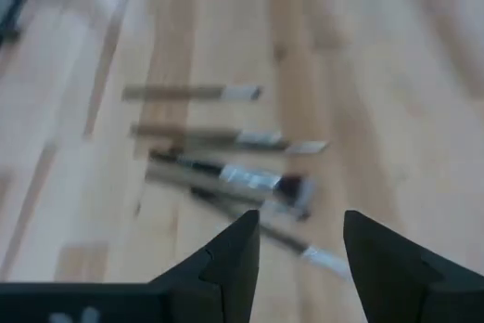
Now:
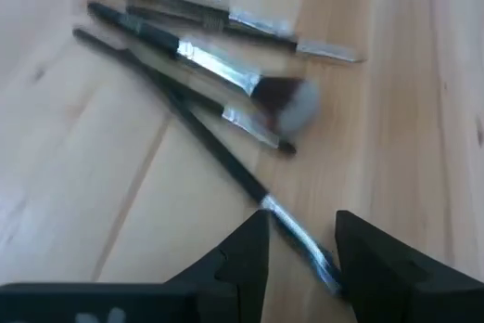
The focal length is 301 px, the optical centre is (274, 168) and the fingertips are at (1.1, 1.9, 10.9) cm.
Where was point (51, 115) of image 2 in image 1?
[157, 232]
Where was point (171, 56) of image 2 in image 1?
[215, 176]
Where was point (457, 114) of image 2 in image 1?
[388, 167]
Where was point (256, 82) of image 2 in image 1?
[279, 181]
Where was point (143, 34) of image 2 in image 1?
[194, 167]
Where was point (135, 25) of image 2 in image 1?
[189, 163]
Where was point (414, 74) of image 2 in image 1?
[358, 147]
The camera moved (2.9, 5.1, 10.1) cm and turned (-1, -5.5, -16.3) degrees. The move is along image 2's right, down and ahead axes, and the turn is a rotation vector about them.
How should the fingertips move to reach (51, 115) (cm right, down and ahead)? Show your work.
Match in image 1: (157, 232)
Lens distortion: small
Corrected for the turn = (157, 232) rotated by (1, 5.5, 16.3) degrees = (177, 194)
Disparity in x = 177 - 51 = 126 px
Pixels from centre = 177 - 274 = -97 px
Depth = (focal length * move right - pixels from centre * move ahead) / disparity = (301 * 2.9 - (-97) * 10.1) / 126 = (872.9 - (-979.7)) / 126 = 1852.6 / 126 = 14.7 cm
Right of the camera = (x - centre x) * depth / focal length = (51 - 274) * 14.7 / 301 = -10.9 cm
Down from the camera = (y - centre y) * depth / focal length = (115 - 168) * 14.7 / 301 = -2.6 cm
From the fingertips = (right, down, depth) - fingertips = (-10.9, -2.6, 14.7) - (1.1, 1.9, 10.9) = (-12.0, -4.5, 3.8) cm
If I closed now, would that point be between the fingertips? no
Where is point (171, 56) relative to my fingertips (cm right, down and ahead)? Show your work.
Match in image 1: (215, 176)
Lens distortion: small
Corrected for the turn = (215, 176) rotated by (1, 5.5, 16.3) degrees = (245, 158)
Disparity in y = 158 - 56 = 102 px
Pixels from centre = 158 - 168 = -10 px
Depth = (focal length * move down - pixels from centre * move ahead) / disparity = (301 * 5.1 - (-10) * 10.1) / 102 = (1535.1 - (-101)) / 102 = 1636.1 / 102 = 16.0 cm
Right of the camera = (x - centre x) * depth / focal length = (171 - 274) * 16.0 / 301 = -5.5 cm
Down from the camera = (y - centre y) * depth / focal length = (56 - 168) * 16.0 / 301 = -6.0 cm
From the fingertips = (right, down, depth) - fingertips = (-5.5, -6.0, 16.0) - (1.1, 1.9, 10.9) = (-6.6, -7.9, 5.1) cm
If I closed now, would that point be between the fingertips? no
